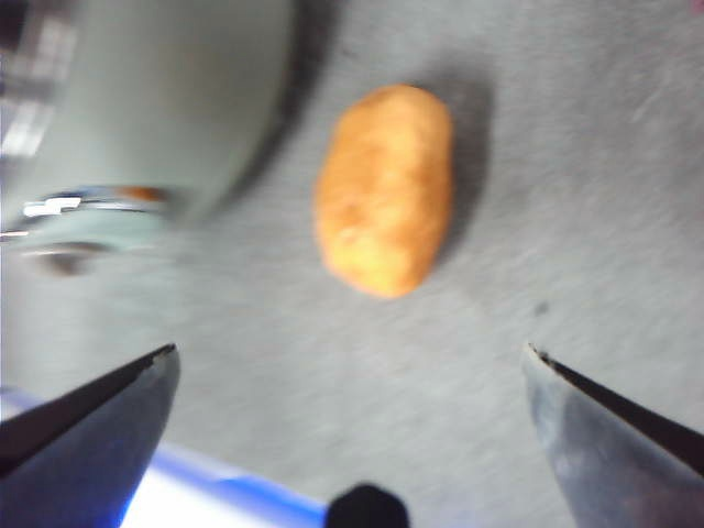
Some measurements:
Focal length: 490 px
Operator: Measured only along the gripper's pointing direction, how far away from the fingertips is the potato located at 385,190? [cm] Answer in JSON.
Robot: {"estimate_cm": 9.2}
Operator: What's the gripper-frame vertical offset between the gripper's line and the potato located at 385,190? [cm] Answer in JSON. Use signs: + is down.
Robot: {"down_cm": -2.5}
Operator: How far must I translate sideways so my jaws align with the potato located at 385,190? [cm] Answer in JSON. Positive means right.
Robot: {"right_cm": 1.1}
